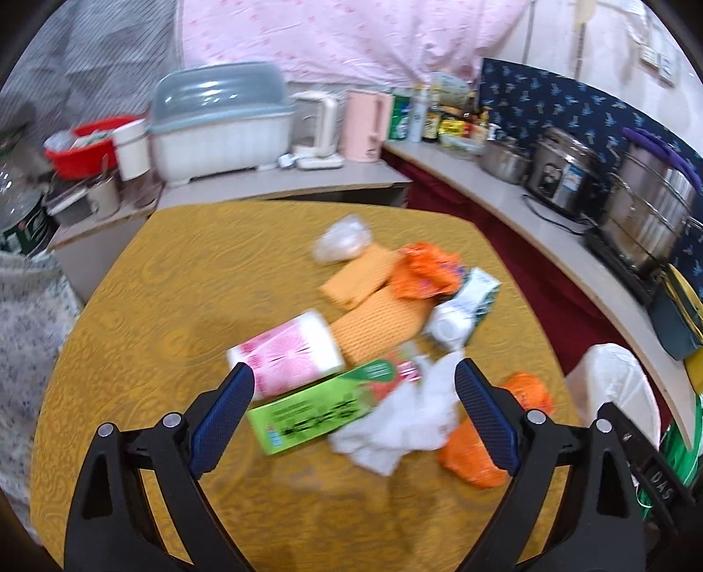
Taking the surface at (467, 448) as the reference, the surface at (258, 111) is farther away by 35 cm.
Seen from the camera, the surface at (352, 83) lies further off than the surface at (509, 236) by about 17 cm.
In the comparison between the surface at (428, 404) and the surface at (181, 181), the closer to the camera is the surface at (428, 404).
